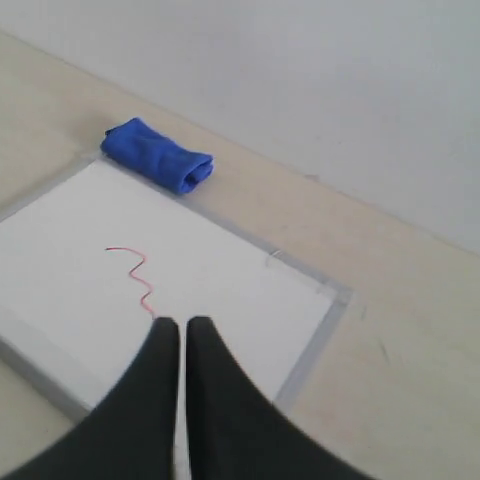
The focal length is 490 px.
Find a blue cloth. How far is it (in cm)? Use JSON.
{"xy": [177, 169], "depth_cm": 65.9}
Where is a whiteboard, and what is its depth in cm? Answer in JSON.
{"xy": [37, 279], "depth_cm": 54.0}
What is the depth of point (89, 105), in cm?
81.7
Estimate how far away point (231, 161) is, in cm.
74.5
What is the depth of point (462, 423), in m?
0.471
